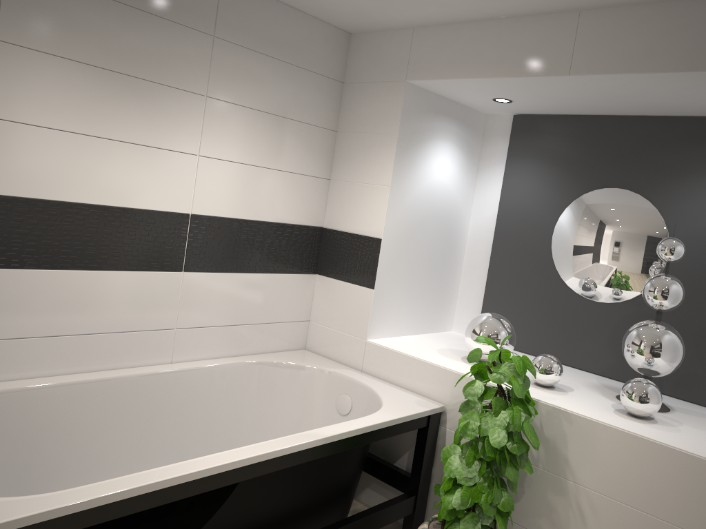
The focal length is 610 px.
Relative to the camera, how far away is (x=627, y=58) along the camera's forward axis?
8.07 ft

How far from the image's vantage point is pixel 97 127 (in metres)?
2.52

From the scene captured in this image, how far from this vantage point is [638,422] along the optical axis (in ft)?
8.28

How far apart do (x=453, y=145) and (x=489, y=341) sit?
147 cm

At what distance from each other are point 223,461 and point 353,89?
2.21 m

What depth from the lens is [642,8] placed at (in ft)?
7.98

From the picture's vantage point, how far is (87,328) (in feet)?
8.61

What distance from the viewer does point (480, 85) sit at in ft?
10.1

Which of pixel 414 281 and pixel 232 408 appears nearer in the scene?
pixel 232 408

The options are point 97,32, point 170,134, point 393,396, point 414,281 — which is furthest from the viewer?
point 414,281

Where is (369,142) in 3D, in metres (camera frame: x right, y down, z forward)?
(0.09, -0.56, 3.36)

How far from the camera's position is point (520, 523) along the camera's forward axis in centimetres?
267

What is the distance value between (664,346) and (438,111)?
66.2 inches

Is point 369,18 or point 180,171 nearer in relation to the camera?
point 180,171

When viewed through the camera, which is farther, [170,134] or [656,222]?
[656,222]

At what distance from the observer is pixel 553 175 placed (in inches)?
138

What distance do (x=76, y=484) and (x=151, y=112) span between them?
1.61 meters

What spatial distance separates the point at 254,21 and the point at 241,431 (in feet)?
6.82

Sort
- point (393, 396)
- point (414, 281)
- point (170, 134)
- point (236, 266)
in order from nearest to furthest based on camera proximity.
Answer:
point (170, 134) → point (393, 396) → point (236, 266) → point (414, 281)

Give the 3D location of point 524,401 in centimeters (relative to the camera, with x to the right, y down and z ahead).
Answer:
(69, 63, 245)

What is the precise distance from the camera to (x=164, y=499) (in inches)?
73.0

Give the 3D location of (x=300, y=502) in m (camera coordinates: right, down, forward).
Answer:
(-0.21, 1.04, 2.45)

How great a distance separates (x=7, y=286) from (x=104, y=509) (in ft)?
3.55
